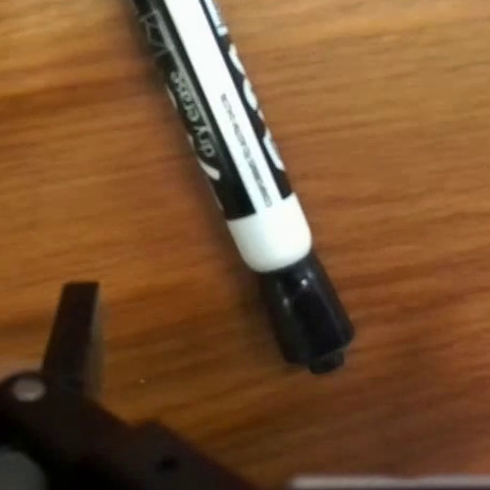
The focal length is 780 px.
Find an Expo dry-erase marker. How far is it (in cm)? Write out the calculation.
Location: (227, 119)
Edge pixels: (186, 133), (258, 104)
Apparent span = √((258 − 186)² + (133 − 104)²) = 78 px
Actual span ≈ 1.7 cm
Depth = focal length × actual span / apparent span = 780 × 1.7 / 78 = 17.0 cm
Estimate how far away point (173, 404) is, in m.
0.203
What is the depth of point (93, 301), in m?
0.142
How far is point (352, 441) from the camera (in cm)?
20.4
